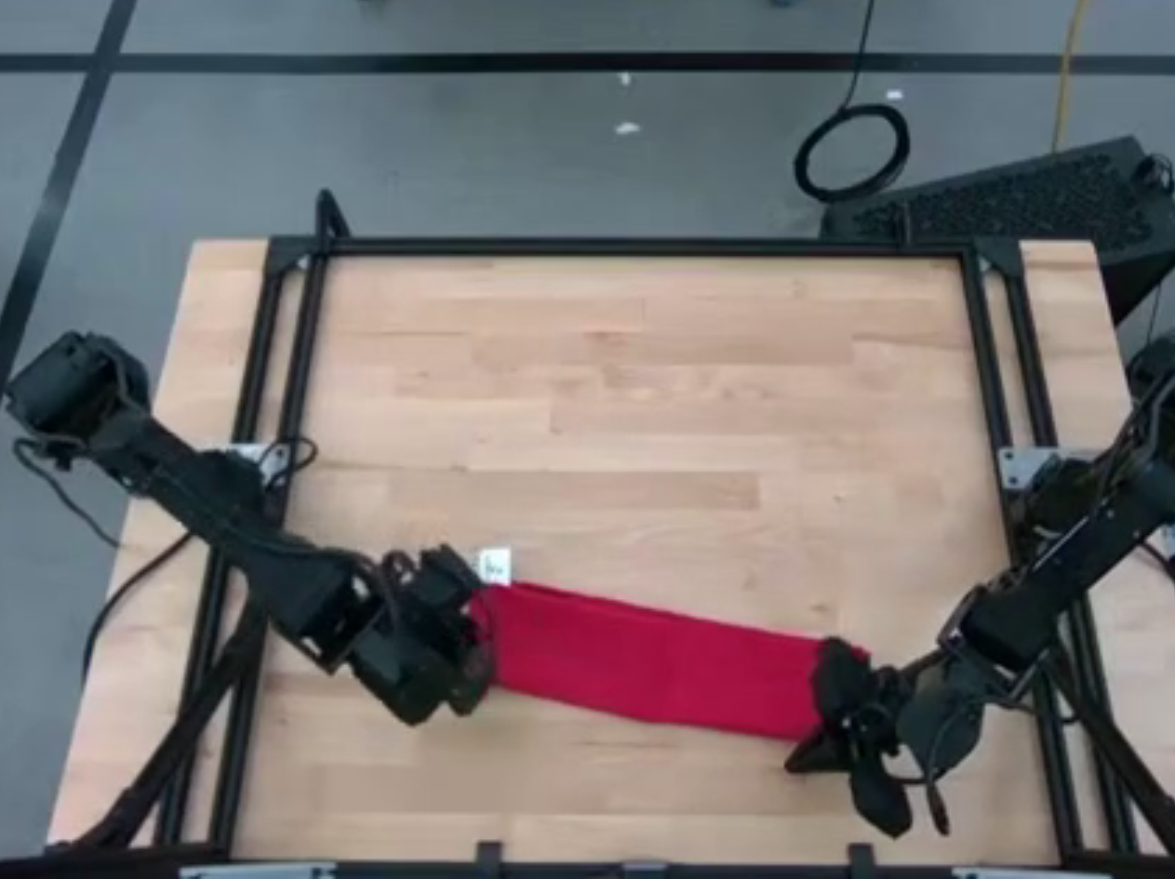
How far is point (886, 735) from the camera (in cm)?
79.2
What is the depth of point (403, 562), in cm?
89.0
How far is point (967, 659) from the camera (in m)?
0.747
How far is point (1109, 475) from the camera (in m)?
0.816
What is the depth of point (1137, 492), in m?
0.662
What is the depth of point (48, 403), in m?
0.670
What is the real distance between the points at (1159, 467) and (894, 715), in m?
0.307
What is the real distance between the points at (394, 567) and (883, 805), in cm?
49.8
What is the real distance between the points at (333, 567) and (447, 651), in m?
0.178
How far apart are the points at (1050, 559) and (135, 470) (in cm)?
71.1
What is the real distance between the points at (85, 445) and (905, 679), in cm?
69.8
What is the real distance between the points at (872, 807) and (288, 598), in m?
0.506
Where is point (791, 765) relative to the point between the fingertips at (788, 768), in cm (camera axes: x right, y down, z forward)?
0.1, -0.7, -1.0
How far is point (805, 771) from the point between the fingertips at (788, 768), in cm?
1.8
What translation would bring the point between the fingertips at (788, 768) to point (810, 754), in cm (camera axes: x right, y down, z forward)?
1.7, -2.3, -2.3
